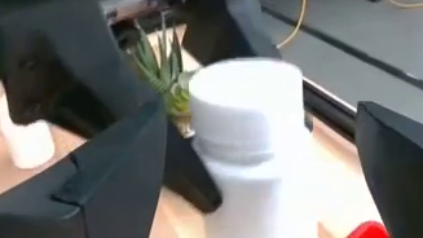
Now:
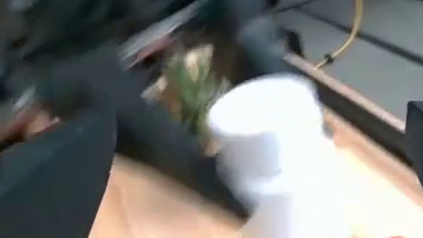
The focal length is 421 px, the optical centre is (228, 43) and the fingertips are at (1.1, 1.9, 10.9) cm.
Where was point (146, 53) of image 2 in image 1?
[120, 17]
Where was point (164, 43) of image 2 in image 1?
[139, 9]
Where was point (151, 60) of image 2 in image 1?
[123, 26]
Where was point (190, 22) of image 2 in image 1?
out of view
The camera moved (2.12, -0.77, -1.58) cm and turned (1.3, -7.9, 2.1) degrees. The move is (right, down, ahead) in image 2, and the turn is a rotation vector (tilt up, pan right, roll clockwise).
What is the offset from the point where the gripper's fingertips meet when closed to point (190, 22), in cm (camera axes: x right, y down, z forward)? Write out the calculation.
In image 1: out of view, so can't triangulate
Estimated depth ≈ 19.2 cm
Right of the camera = (x - centre x) * depth / focal length = (190 - 228) * 19.2 / 421 = -1.7 cm
Down from the camera = (y - centre y) * depth / focal length = (22 - 43) * 19.2 / 421 = -1.0 cm
From the fingertips = (right, down, depth) - fingertips = (-1.7, -1.0, 19.2) - (1.1, 1.9, 10.9) = (-2.8, -2.9, 8.3) cm
Would closing now pinch that exact spot? no
